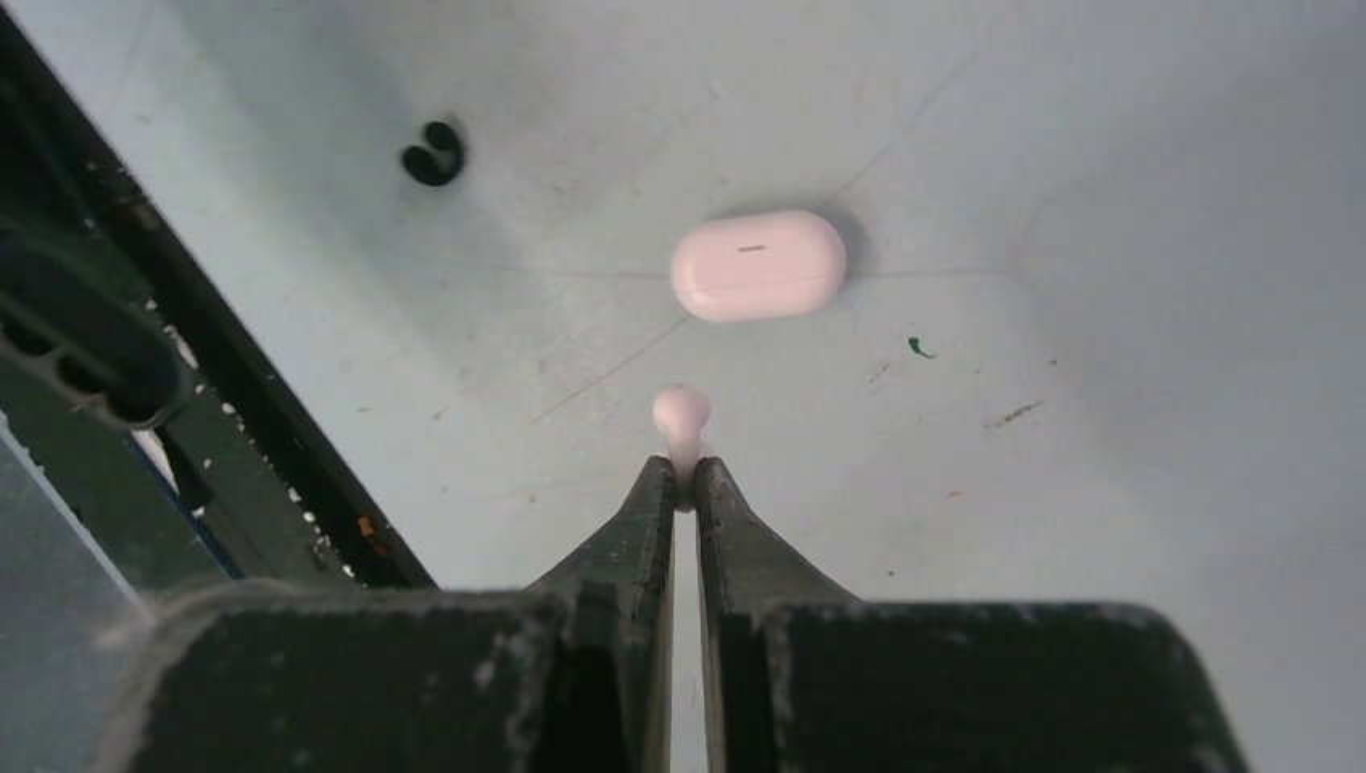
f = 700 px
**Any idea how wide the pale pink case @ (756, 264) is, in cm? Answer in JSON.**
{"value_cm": 3.8}

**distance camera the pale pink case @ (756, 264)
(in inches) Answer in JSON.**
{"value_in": 10.3}

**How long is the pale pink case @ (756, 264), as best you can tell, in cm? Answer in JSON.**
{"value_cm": 6.6}

